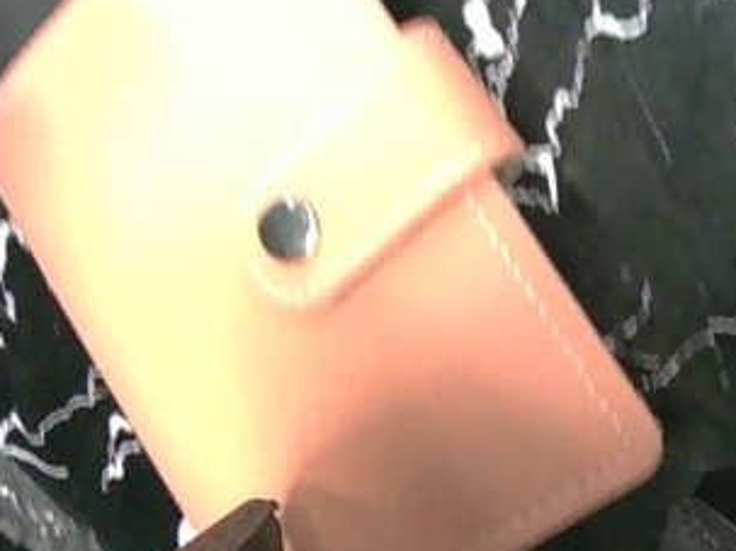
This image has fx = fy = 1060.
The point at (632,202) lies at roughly 14.3cm from the camera.
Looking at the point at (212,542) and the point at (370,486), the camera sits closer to the point at (212,542).
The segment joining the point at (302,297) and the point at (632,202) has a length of 4.7cm.
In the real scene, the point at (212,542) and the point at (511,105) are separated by 7.3cm, point to point.
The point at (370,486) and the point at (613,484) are 3.5cm apart.
